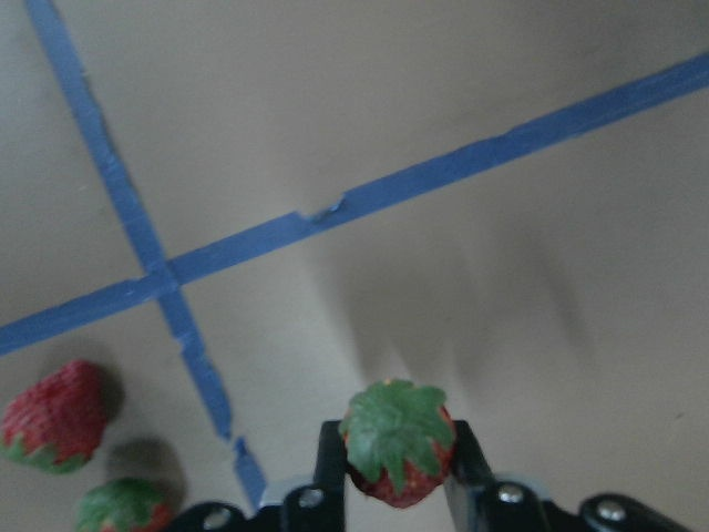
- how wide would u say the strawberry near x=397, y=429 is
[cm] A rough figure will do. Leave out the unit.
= 3
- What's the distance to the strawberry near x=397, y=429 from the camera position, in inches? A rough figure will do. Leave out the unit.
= 5
